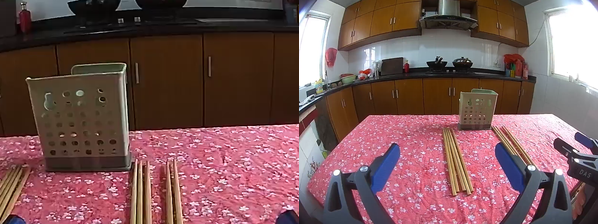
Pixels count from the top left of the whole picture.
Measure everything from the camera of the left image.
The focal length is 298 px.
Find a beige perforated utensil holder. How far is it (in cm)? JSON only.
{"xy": [83, 126], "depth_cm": 39.4}
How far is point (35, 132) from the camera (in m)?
1.560
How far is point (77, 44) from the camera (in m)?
1.408
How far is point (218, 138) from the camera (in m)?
0.510
